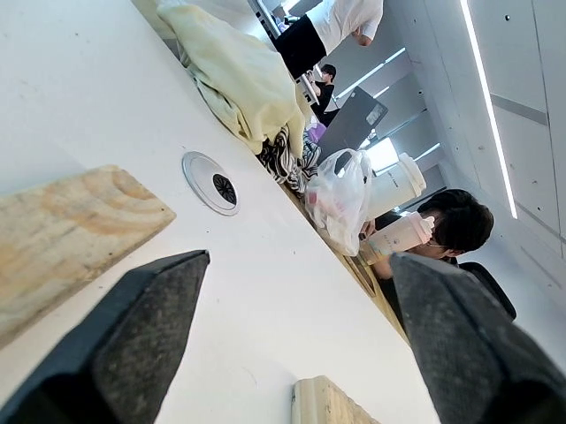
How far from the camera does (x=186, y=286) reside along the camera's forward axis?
0.265 ft

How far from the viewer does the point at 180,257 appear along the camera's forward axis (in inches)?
3.22

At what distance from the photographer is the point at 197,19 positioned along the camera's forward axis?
1.001 feet

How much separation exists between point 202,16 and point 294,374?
39.1 cm

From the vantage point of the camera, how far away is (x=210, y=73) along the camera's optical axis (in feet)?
1.01

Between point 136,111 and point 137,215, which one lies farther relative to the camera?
point 136,111

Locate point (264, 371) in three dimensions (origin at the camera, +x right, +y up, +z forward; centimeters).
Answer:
(-1.7, -9.4, 18.1)

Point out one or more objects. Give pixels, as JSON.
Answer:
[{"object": "long ceiling strip light", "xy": [487, 98]}]

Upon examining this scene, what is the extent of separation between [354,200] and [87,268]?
0.45m

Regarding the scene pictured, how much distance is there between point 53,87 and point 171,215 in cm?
9.6

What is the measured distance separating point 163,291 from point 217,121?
0.30 metres

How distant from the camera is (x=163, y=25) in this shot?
304 millimetres

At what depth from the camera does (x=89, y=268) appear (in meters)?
0.10

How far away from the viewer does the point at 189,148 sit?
0.24 metres

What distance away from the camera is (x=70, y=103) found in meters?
0.15

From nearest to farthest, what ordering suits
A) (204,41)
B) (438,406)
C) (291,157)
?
(438,406) < (204,41) < (291,157)

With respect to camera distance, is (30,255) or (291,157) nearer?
(30,255)

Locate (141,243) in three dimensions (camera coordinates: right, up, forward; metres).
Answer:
(-0.071, -0.005, 0.127)
